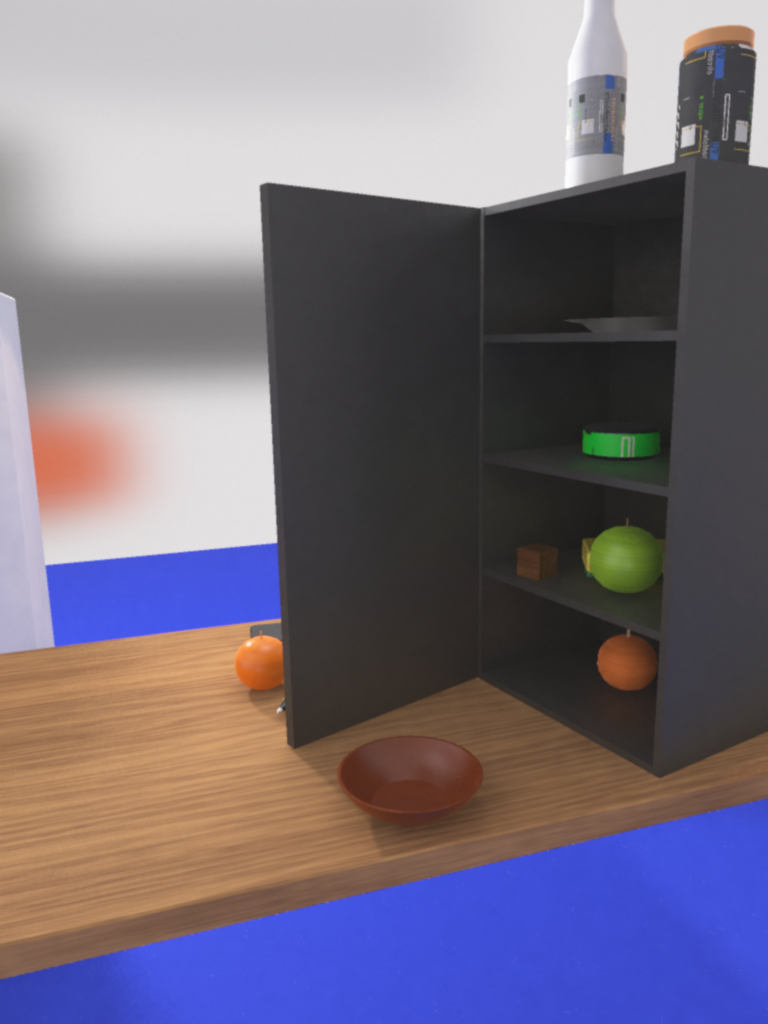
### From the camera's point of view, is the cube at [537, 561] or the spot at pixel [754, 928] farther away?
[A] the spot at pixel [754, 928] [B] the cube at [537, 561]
A

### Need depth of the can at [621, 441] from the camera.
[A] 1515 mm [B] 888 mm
B

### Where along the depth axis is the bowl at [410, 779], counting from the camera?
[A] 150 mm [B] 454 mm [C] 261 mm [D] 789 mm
D

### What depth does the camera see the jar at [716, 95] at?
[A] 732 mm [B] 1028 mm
A

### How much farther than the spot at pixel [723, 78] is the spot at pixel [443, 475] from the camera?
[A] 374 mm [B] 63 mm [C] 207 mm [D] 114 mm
C

